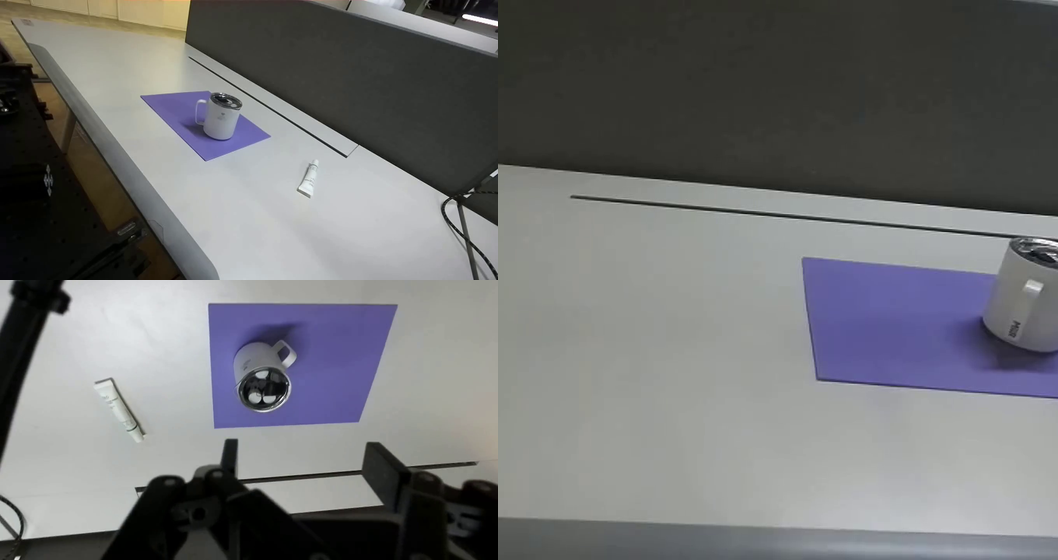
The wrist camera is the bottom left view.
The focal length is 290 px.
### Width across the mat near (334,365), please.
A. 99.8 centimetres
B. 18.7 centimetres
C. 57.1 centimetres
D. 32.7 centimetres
D.

